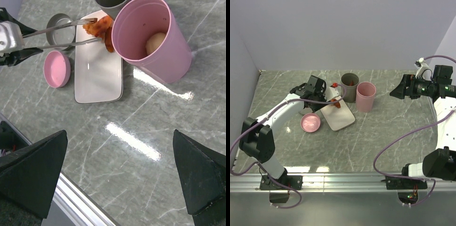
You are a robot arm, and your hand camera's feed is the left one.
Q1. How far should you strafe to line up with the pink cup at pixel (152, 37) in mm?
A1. right: 62 millimetres

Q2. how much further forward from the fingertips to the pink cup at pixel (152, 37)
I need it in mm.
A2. 303 millimetres

